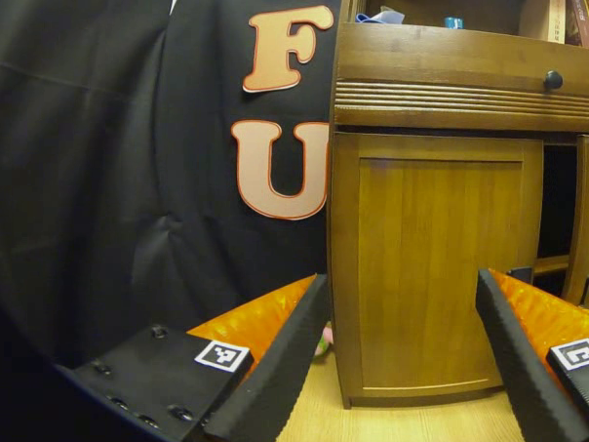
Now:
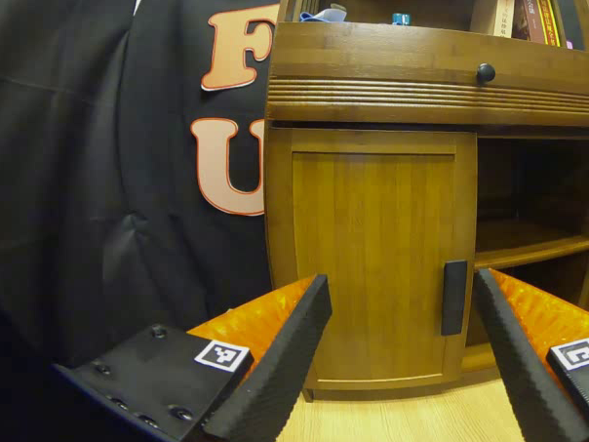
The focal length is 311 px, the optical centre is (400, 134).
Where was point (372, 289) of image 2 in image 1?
[433, 298]
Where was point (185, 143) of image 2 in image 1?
[225, 145]
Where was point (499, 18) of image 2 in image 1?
[552, 24]
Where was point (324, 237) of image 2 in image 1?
[389, 246]
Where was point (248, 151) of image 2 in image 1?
[291, 154]
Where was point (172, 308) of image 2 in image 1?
[203, 313]
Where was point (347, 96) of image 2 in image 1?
[418, 101]
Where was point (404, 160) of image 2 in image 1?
[473, 167]
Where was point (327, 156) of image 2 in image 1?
[396, 162]
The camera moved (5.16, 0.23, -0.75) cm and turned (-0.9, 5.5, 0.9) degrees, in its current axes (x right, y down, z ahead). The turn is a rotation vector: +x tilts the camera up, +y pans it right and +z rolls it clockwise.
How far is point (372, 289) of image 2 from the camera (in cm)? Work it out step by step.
Match in image 1: (433, 298)
Lens distortion: too large to triangulate
Depth by eye ≈ 37.3 cm
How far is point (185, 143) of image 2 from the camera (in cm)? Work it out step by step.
Match in image 1: (225, 145)
Lens distortion: too large to triangulate
Depth by eye ≈ 80.6 cm
